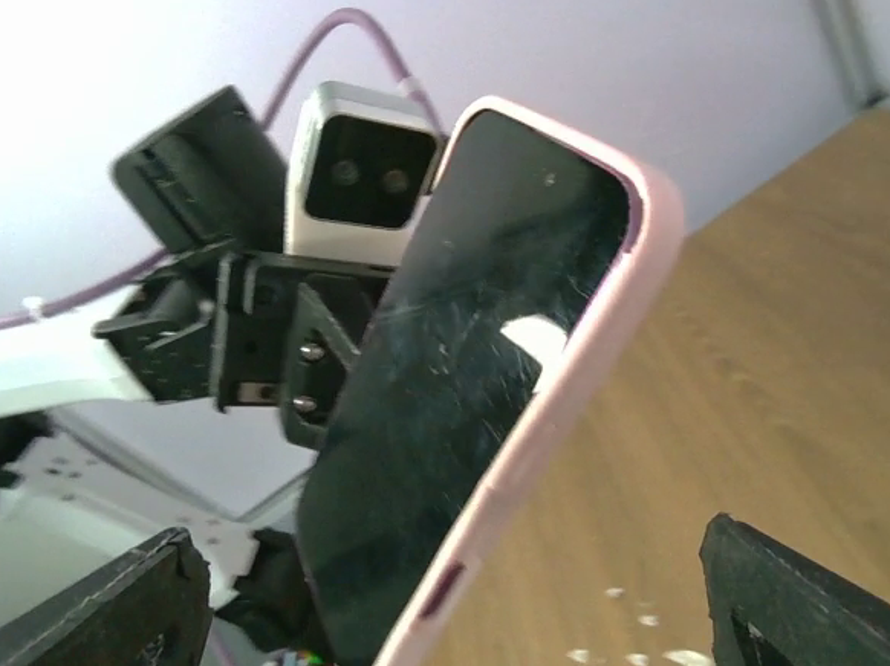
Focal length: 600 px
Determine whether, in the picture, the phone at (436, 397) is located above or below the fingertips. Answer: In the picture, the phone at (436, 397) is above the fingertips.
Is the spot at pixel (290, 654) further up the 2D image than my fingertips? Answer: No.
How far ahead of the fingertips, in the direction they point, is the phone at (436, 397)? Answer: 5.0 centimetres more.
